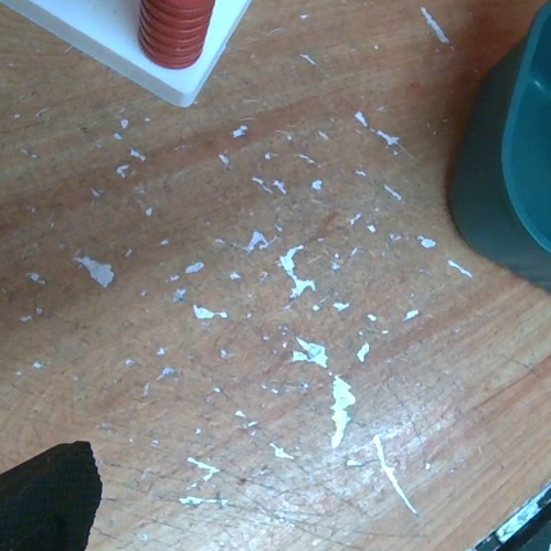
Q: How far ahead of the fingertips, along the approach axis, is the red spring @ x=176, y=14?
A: 15.2cm
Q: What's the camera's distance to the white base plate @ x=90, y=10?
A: 22.5cm
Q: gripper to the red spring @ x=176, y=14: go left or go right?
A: left
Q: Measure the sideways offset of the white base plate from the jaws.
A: left by 11.3cm
